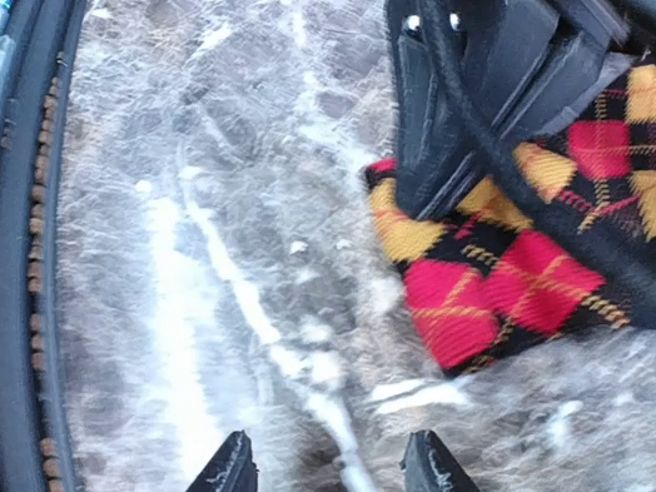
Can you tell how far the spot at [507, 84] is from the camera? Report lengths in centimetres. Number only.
10.3
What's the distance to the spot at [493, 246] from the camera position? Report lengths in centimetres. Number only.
14.2
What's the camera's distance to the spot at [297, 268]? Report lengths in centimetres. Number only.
15.1
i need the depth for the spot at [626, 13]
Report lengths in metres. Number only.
0.099
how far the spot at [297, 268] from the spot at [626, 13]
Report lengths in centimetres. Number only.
14.3
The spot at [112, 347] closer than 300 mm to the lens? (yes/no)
Yes.
